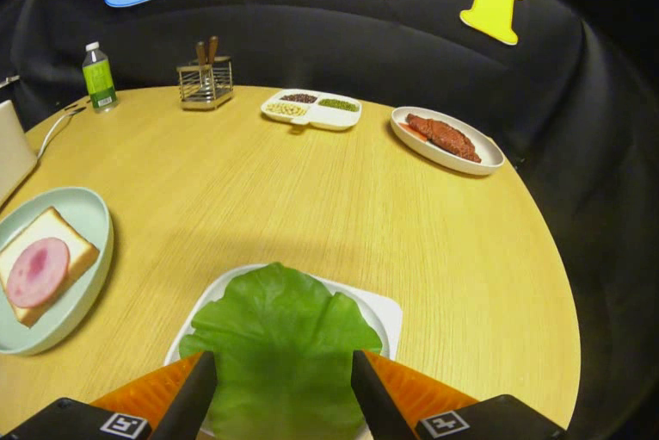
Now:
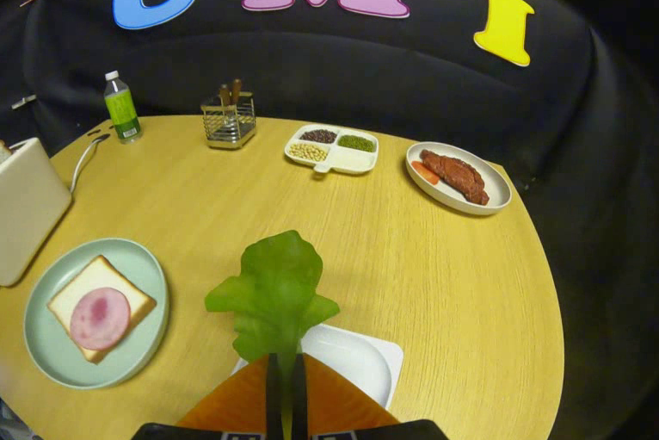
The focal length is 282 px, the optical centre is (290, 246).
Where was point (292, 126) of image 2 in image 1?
[271, 91]
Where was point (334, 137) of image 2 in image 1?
[314, 99]
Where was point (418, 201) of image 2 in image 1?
[405, 157]
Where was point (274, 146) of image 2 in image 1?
[251, 107]
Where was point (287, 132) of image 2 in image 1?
[266, 95]
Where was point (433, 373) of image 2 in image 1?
[438, 339]
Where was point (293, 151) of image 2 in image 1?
[270, 108]
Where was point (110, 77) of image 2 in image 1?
[90, 47]
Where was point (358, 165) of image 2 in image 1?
[339, 121]
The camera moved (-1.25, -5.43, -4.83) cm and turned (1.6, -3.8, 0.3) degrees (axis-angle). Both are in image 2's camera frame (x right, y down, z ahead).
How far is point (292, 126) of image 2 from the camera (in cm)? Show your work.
Same point in image 1: (271, 91)
Lens distortion: too large to triangulate
Estimated depth ≈ 58.2 cm
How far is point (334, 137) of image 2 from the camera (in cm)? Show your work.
Same point in image 1: (314, 99)
Lens distortion: too large to triangulate
Estimated depth ≈ 50.2 cm
